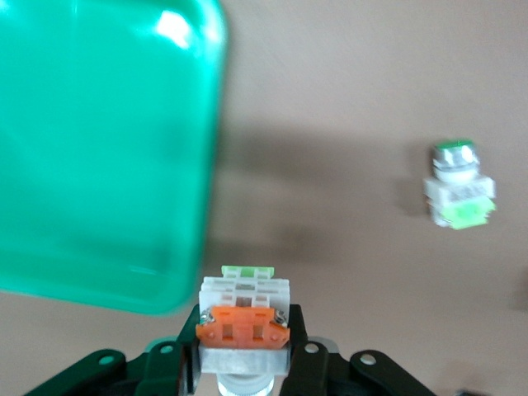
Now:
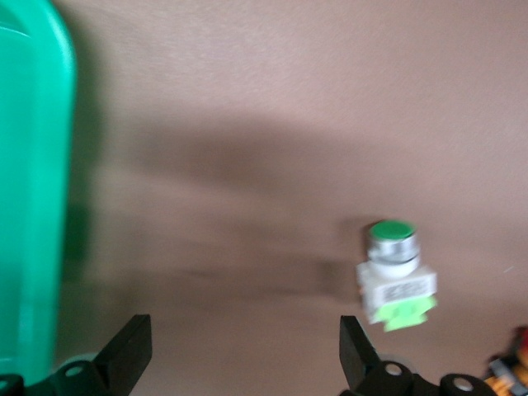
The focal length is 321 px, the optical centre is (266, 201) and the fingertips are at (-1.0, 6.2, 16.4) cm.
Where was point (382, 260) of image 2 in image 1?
[444, 167]
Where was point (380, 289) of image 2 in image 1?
[445, 192]
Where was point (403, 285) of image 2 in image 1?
[465, 189]
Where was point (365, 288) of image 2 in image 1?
[432, 197]
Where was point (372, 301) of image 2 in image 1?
[439, 203]
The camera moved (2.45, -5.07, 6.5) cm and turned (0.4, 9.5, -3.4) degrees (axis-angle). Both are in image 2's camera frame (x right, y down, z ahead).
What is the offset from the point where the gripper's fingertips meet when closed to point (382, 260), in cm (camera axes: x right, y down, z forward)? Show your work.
In image 1: (444, 167)
Lens distortion: small
Without the rotation = (444, 167) rotated by (-0.4, -9.5, 3.4) degrees = (381, 180)
Shift in y = 180 - 260 = -80 px
Pixels from centre = 180 - 201 = -21 px
Depth = (focal length * move down - pixels from centre * move ahead) / shift = (321 * (-5.07) - (-21) * 6.5) / (-80) = (-1627.47 - (-136.5)) / (-80) = -1490.97 / (-80) = 18.6 cm
Right of the camera = (x - centre x) * depth / focal length = (382 - 266) * 18.6 / 321 = 6.7 cm
Down from the camera = (y - centre y) * depth / focal length = (260 - 201) * 18.6 / 321 = 3.4 cm
Offset = (right, down, depth) - fingertips = (6.7, 3.4, 18.6) - (-1.0, 6.2, 16.4) = (7.7, -2.8, 2.2) cm
If I closed now, would that point be between the fingertips? no
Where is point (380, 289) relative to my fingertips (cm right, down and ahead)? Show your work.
In image 1: (445, 192)
Lens distortion: small
Without the rotation = (445, 192) rotated by (-0.4, -9.5, 3.4) degrees = (381, 203)
Shift in y = 203 - 289 = -86 px
Pixels from centre = 203 - 201 = 2 px
Depth = (focal length * move down - pixels from centre * move ahead) / shift = (321 * (-5.07) - 2 * 6.5) / (-86) = (-1627.47 - 13) / (-86) = -1640.47 / (-86) = 19.1 cm
Right of the camera = (x - centre x) * depth / focal length = (380 - 266) * 19.1 / 321 = 6.8 cm
Down from the camera = (y - centre y) * depth / focal length = (289 - 201) * 19.1 / 321 = 5.2 cm
Offset = (right, down, depth) - fingertips = (6.8, 5.2, 19.1) - (-1.0, 6.2, 16.4) = (7.8, -1.0, 2.7) cm
If I closed now, would that point be between the fingertips? no
